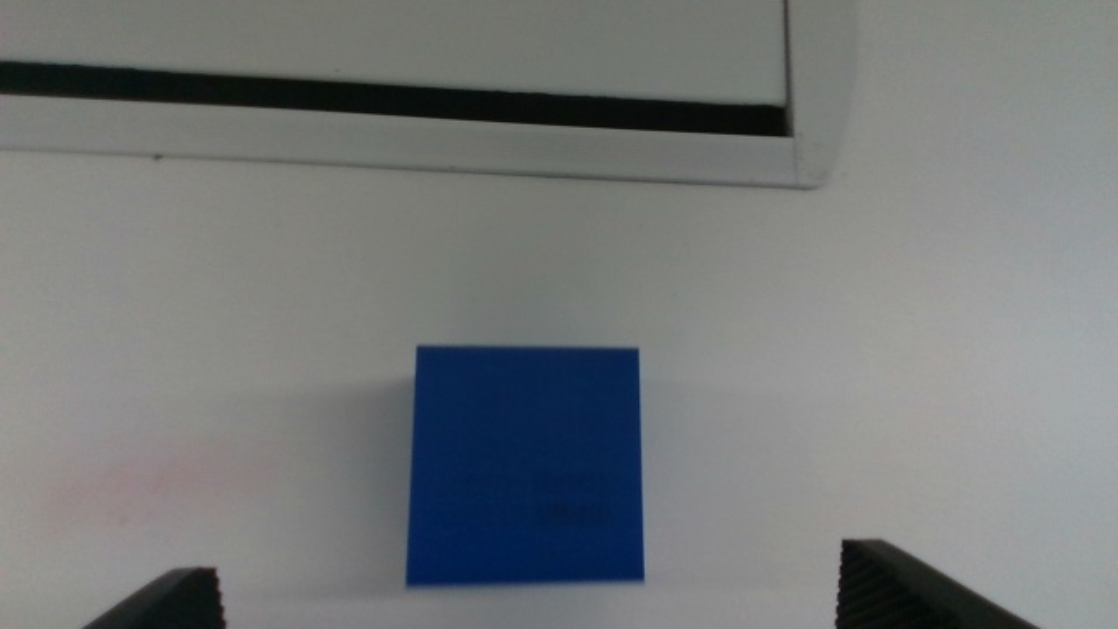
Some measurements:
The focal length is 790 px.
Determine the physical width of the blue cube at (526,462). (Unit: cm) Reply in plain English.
The physical width of the blue cube at (526,462) comes out to 5.2 cm.
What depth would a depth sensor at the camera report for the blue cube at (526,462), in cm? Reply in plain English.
The blue cube at (526,462) appears at a camera distance of 18.0 cm.
